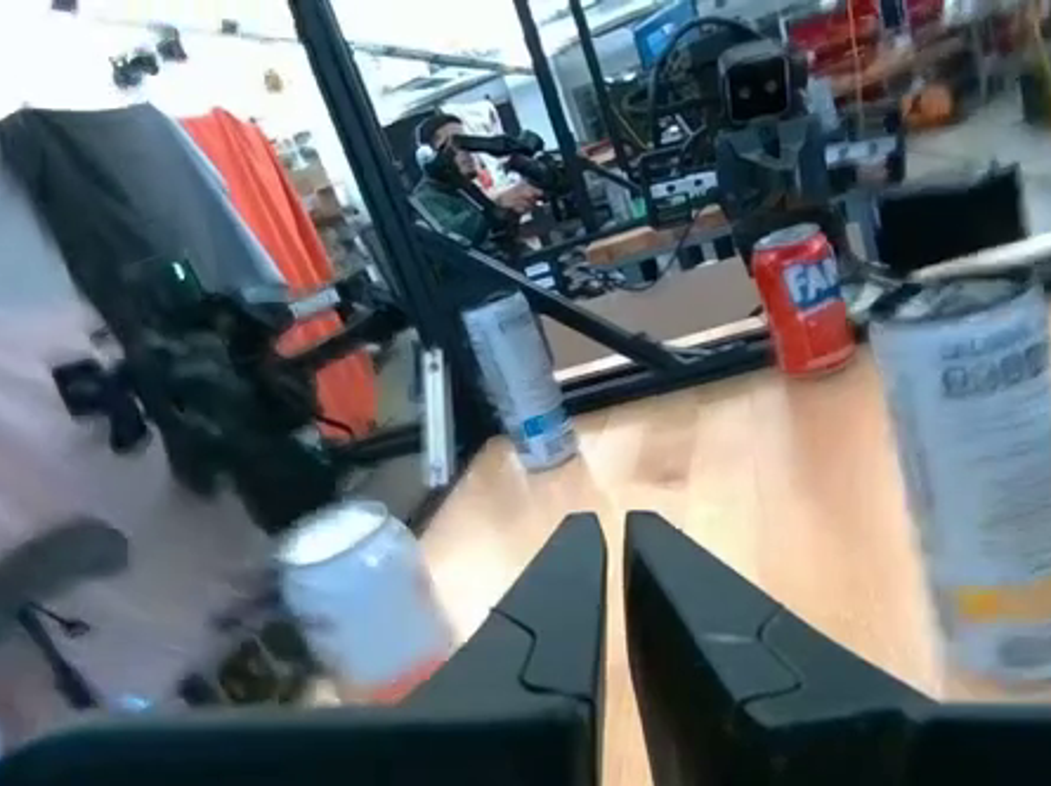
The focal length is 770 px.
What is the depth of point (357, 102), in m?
0.716
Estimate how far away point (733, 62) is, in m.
0.543
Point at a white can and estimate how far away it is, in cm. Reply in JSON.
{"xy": [357, 586], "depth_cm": 34.2}
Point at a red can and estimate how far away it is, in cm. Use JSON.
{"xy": [804, 303], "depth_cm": 62.0}
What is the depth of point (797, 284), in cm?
61.6
